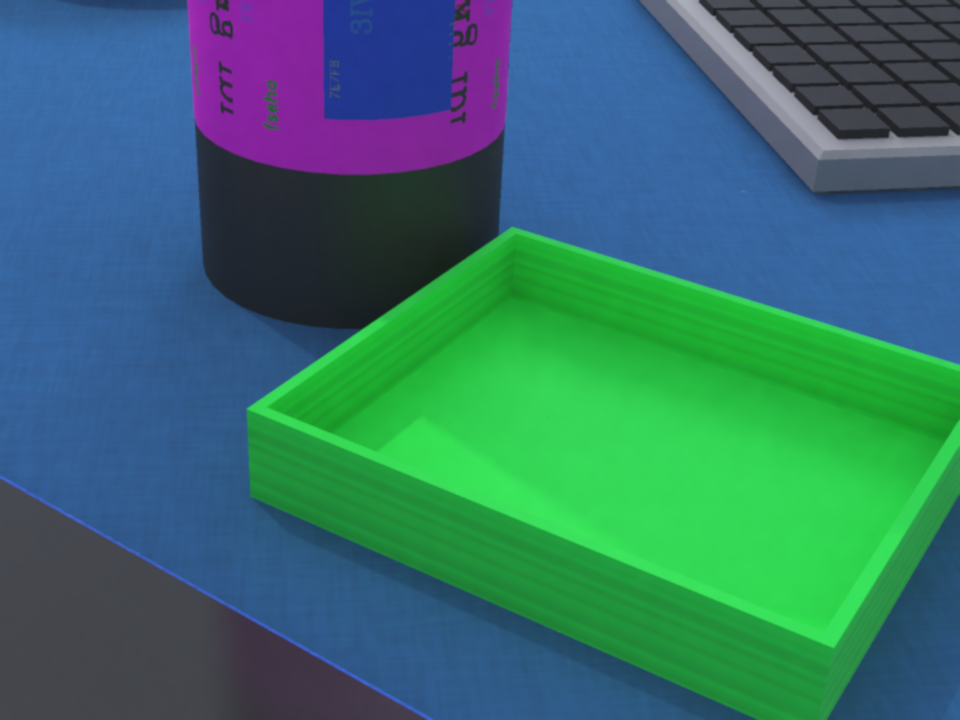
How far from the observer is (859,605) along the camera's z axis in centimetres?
24.0

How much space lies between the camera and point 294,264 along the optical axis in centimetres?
34.4

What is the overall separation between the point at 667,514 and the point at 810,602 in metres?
0.034

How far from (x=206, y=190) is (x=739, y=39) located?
225 mm

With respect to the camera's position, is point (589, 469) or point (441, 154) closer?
point (589, 469)

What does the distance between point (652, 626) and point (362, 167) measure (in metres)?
0.132

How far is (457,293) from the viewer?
33.6cm

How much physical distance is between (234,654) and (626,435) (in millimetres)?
105

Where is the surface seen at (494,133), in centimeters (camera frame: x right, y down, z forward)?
(0.3, -5.4, 35.1)

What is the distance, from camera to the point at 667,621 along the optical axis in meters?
0.247

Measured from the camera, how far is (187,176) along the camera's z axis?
0.422 meters

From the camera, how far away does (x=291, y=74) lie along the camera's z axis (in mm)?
320

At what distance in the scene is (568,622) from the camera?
0.260 metres

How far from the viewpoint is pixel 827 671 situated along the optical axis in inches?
9.20

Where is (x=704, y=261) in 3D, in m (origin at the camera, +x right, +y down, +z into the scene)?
(0.059, -0.026, 0.391)

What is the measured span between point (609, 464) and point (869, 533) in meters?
0.053

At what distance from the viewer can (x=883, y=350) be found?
314 millimetres

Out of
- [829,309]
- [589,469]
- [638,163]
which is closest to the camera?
[589,469]

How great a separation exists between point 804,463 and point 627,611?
72 millimetres

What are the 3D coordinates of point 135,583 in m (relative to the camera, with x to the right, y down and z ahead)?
(-0.060, 0.039, 0.256)

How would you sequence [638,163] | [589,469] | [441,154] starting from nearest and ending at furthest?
[589,469]
[441,154]
[638,163]

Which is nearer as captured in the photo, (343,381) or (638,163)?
(343,381)
